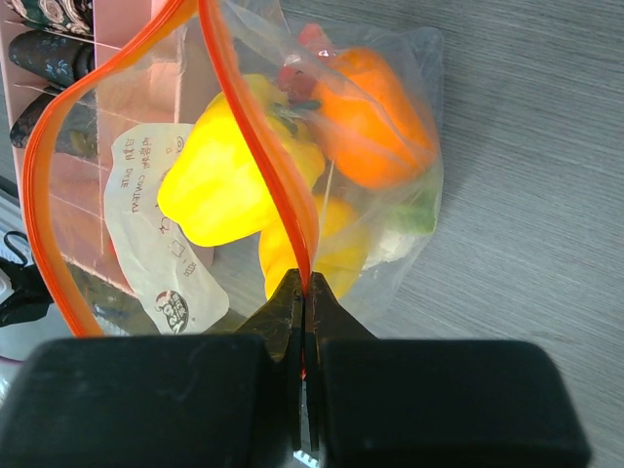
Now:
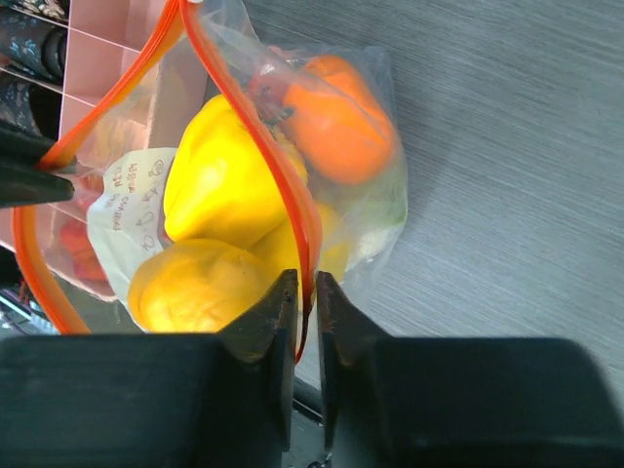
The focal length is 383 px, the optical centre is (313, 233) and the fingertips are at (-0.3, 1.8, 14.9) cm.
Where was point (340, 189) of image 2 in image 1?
[364, 193]
